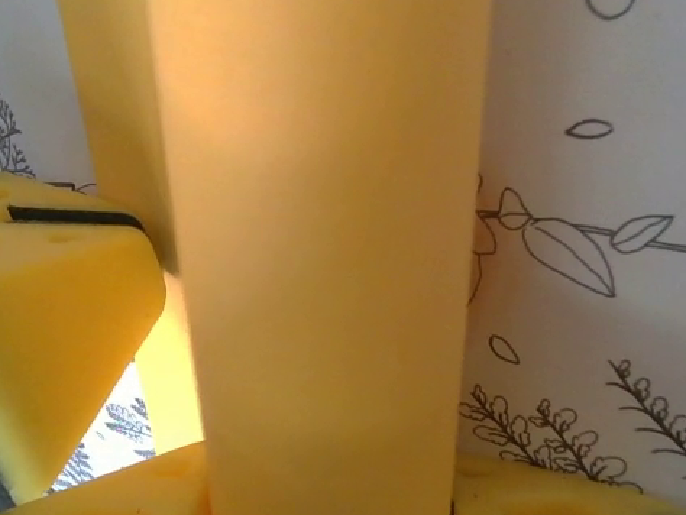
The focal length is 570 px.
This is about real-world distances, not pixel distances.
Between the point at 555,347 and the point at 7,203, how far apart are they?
88 millimetres

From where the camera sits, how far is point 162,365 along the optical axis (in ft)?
0.385

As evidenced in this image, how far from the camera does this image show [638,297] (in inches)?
2.50

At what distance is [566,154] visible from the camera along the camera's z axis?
62mm

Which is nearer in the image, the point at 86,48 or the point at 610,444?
the point at 610,444

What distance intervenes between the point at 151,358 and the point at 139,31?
0.066 m

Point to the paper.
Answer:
(319, 264)

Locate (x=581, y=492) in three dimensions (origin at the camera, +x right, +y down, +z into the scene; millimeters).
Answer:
(30, 30, 73)

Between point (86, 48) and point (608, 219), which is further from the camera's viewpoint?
point (86, 48)

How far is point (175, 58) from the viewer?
4.7 cm

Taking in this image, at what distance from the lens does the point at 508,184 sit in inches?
2.60

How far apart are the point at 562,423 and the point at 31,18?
0.110 metres

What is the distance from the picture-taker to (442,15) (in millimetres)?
46

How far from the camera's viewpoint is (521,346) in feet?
0.240

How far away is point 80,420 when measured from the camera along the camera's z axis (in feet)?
0.261

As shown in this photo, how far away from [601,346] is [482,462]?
0.025 metres

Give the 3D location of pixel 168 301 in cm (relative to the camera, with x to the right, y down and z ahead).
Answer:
(-3.4, 0.9, 10.8)

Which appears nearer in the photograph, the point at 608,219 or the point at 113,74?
the point at 608,219
